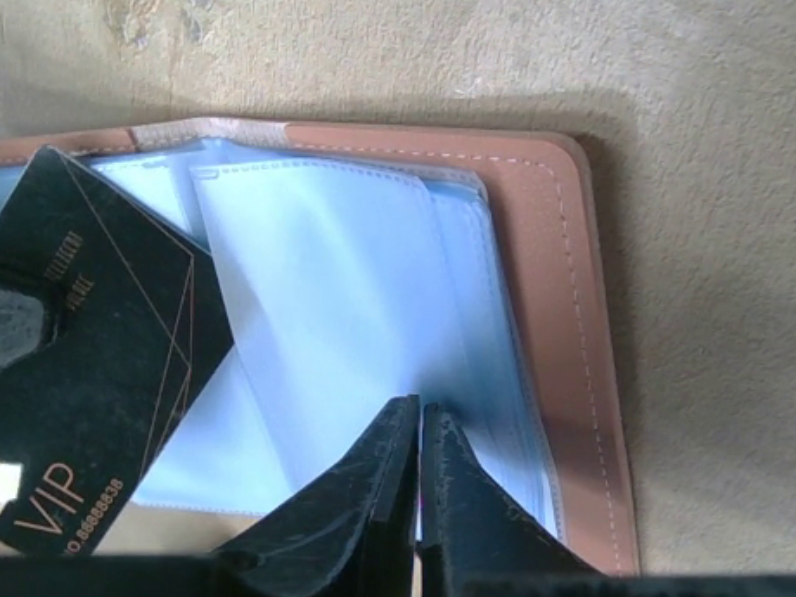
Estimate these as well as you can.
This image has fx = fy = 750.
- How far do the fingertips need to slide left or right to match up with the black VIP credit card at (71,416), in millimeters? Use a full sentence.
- Laterally, the black VIP credit card at (71,416) lies away from the gripper tips by 76 mm to the left.
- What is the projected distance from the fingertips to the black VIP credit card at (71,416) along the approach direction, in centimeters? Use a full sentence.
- The gripper's remaining advance to be level with the black VIP credit card at (71,416) is 0.6 cm.
